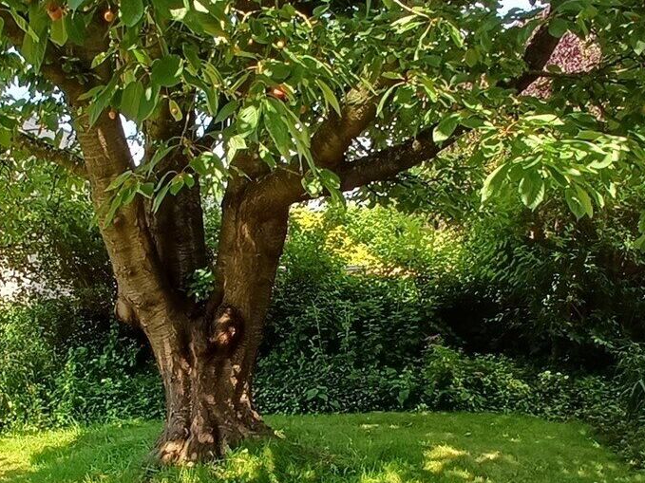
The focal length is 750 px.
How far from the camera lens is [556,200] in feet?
29.4

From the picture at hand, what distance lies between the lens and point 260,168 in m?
4.84

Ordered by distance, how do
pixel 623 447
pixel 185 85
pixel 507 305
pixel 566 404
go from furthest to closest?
pixel 507 305 > pixel 566 404 > pixel 623 447 > pixel 185 85

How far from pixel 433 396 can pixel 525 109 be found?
510 centimetres

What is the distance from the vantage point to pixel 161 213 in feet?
23.9

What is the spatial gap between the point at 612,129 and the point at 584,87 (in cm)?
53

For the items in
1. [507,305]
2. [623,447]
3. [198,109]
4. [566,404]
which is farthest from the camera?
[507,305]

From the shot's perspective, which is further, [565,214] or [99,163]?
[565,214]

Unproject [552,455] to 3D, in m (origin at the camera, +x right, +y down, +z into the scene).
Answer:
(1.81, 1.75, 6.10)

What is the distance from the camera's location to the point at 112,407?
749cm

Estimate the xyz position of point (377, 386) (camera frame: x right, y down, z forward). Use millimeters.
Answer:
(588, 1659, 8381)

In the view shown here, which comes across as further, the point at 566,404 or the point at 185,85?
the point at 566,404

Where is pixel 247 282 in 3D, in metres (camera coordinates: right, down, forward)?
(-0.54, 0.30, 5.20)

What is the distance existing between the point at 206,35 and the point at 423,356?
704 centimetres

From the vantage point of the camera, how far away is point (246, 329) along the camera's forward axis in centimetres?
533

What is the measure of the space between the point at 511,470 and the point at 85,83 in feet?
13.2

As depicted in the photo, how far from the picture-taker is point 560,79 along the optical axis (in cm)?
450

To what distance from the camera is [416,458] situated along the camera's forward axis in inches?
226

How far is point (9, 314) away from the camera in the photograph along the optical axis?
8.67 m

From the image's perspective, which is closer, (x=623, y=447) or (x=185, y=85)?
(x=185, y=85)

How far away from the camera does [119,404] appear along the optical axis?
7550 mm

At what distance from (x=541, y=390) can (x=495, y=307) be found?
1513mm

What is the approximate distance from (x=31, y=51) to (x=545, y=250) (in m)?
7.74
